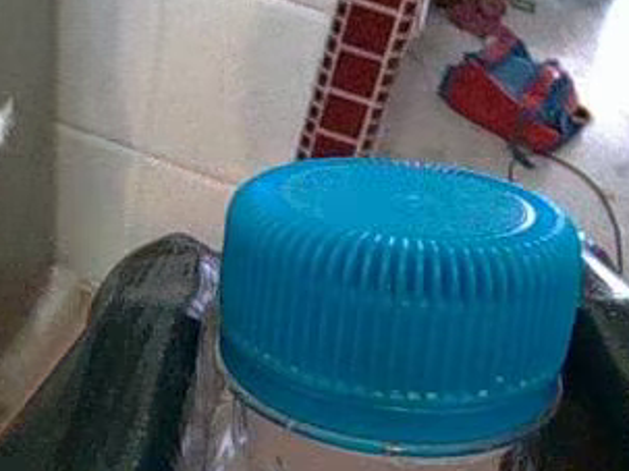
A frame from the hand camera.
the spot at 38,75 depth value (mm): 806
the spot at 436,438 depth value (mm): 66
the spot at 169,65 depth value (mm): 848
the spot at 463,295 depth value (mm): 62
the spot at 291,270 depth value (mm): 64
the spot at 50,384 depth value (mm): 66
